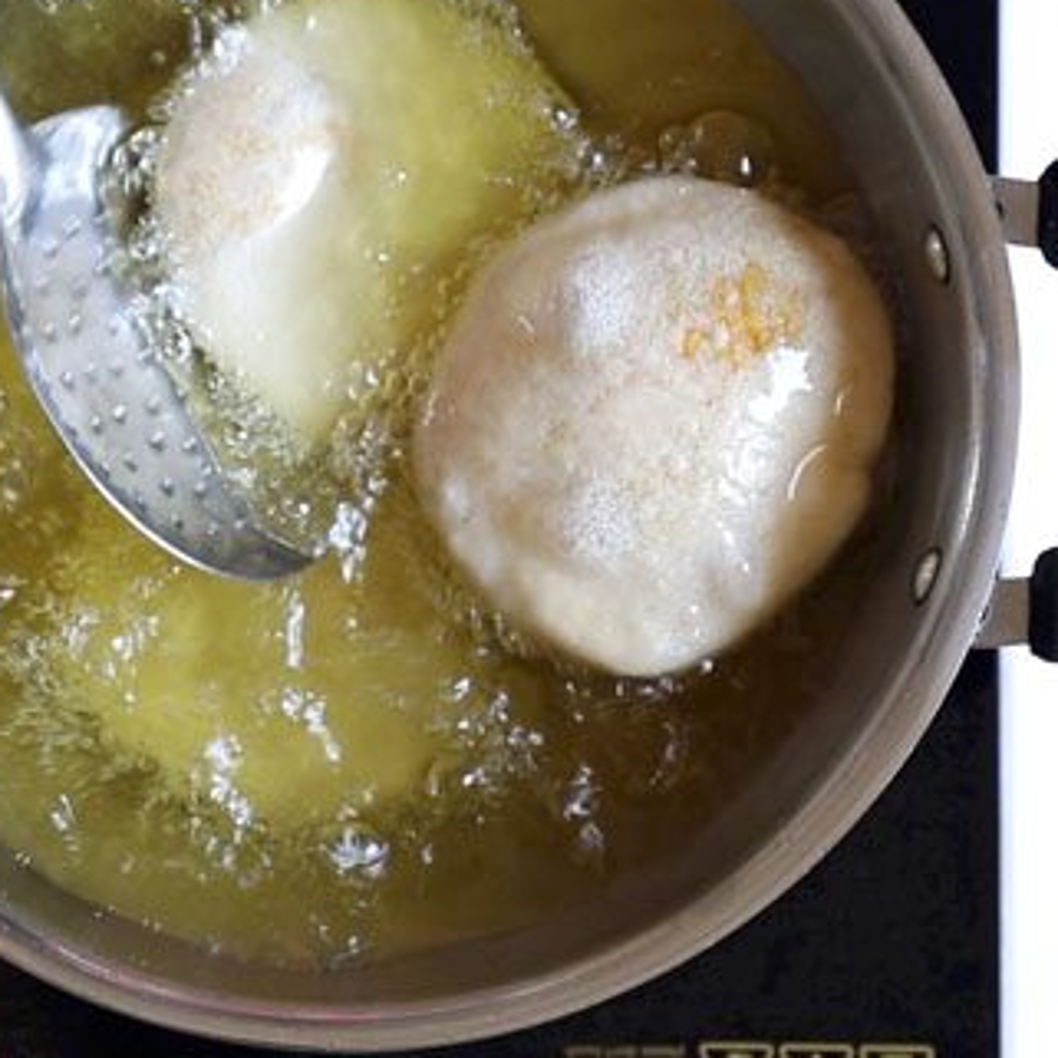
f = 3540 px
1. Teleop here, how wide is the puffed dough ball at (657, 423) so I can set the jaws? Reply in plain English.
The puffed dough ball at (657, 423) has a width of 9.4 cm.
